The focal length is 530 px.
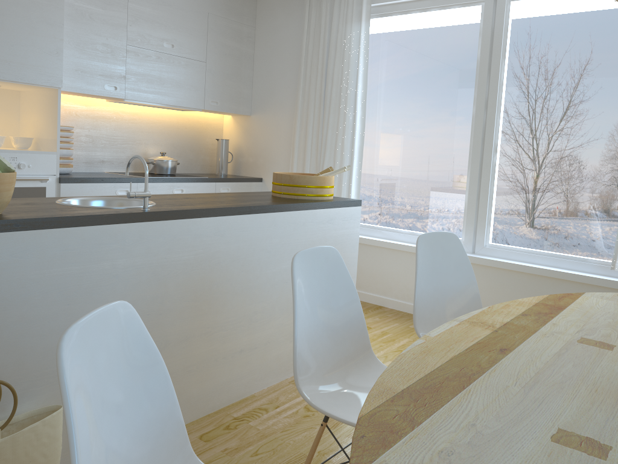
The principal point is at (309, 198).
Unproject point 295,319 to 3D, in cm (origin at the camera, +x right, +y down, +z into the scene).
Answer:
(-4, 37, 164)

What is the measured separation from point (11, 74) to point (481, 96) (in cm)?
317

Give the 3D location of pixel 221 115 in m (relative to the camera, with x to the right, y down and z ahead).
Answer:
(-0.90, -0.85, 5.49)

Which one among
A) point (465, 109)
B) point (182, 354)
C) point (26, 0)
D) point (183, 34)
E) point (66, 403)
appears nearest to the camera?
point (66, 403)

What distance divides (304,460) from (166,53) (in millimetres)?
3420

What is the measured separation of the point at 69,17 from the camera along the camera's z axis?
12.4 ft

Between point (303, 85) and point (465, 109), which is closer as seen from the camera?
point (465, 109)

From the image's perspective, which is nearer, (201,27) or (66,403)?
(66,403)

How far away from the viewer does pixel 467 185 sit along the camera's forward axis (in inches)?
158

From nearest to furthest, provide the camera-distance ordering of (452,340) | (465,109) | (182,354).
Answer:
(452,340)
(182,354)
(465,109)

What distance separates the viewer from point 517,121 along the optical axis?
3.79 metres

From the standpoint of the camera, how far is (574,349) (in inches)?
57.3

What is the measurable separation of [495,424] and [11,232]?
1.49 meters

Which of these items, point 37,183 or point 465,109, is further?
point 465,109

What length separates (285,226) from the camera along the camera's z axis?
2.74 metres

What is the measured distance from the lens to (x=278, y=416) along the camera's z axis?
8.07 ft

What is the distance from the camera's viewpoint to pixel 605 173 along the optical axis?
11.4 ft

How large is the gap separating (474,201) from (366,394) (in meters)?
2.54

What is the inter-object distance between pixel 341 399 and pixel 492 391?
0.63 metres

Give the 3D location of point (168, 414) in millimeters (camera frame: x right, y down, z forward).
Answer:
(-305, 468, 1159)

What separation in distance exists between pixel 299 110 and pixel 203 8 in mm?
1212

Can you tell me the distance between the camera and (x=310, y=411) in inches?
99.5

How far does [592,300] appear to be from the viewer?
6.61 feet
